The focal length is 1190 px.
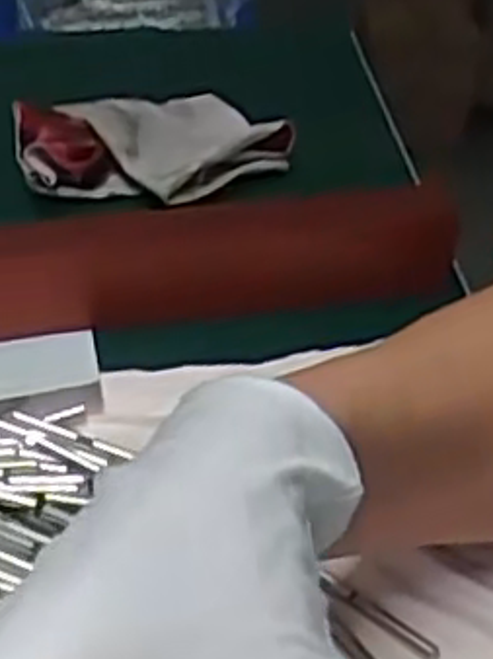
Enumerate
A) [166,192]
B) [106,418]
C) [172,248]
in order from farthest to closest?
[166,192], [172,248], [106,418]

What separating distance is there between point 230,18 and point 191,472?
1.17 metres

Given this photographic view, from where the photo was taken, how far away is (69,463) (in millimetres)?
384

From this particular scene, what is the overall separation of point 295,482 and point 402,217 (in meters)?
0.23

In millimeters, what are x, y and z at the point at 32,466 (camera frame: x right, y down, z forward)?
(-69, 44, 380)

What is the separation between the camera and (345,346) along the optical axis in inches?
17.74

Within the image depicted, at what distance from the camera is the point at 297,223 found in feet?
1.51

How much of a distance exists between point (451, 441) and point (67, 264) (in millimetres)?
188

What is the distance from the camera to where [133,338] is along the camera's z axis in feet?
1.50

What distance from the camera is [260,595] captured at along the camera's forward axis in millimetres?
222

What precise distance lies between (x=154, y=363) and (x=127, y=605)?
0.745 ft

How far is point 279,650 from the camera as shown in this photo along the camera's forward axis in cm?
21.5

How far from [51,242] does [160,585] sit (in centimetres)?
24.5

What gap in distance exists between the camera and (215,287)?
18.21 inches

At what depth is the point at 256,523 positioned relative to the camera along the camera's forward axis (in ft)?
0.76

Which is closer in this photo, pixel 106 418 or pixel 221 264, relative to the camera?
pixel 106 418

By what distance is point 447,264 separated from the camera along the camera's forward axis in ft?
1.51

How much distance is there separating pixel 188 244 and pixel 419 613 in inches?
6.71

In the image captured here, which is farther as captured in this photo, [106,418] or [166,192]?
[166,192]

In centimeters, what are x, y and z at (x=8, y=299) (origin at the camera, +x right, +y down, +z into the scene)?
(-9.0, -1.1, 44.3)

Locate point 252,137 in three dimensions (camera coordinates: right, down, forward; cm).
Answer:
(0.2, -8.6, 53.3)

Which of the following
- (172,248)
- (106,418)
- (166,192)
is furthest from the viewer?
(166,192)
